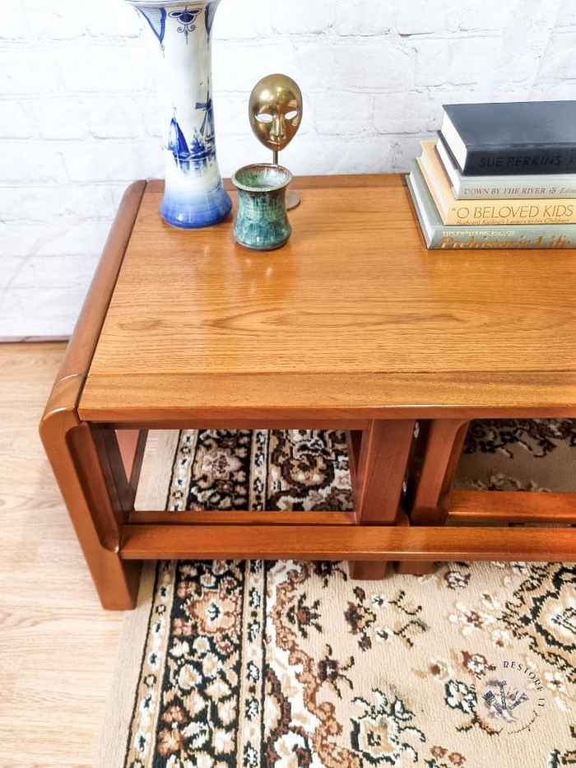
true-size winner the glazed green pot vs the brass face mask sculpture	the brass face mask sculpture
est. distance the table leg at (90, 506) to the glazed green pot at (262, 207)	0.46 meters
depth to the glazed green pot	1.21 meters
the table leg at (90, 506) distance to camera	1.16 meters
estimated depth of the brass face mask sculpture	1.25 meters
